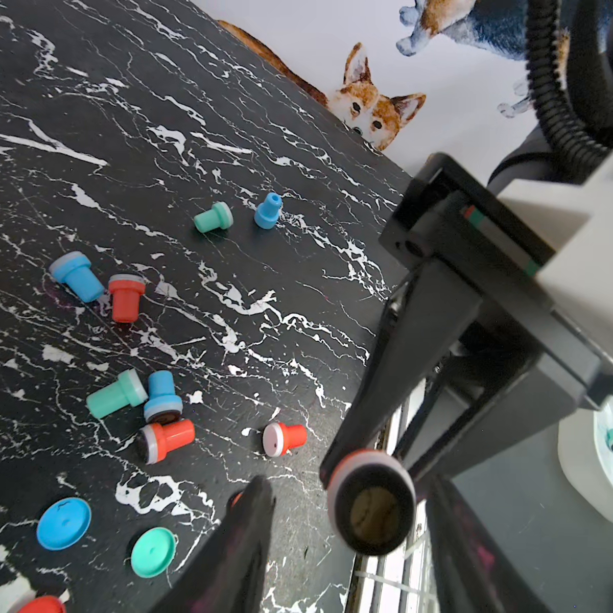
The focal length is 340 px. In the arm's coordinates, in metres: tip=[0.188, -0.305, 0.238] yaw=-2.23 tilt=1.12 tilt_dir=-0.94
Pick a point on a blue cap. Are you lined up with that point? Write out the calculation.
Blue cap: at (63, 524)
Where the gripper would land if lowered straight down: (353, 493)
Error right in the picture ≈ -0.086 m
Error up in the picture ≈ -0.003 m
Picture right, in the arm's axes = (cos(yaw), sin(yaw)) = (cos(-2.23), sin(-2.23)) = (-0.612, -0.790)
Picture up, in the arm's axes = (-sin(yaw), cos(yaw)) = (0.790, -0.612)
Move = error right · picture right + error up · picture up = -0.086 · (-0.612, -0.790) + (-0.003) · (0.790, -0.612) = (0.050, 0.070) m
Target = tip + move = (0.188, -0.305) + (0.050, 0.070) = (0.238, -0.235) m
Length of the move = √(0.050² + 0.070²) = 0.086 m
Lined up (within 0.02 m)? 0.086 ≥ 0.02, so no
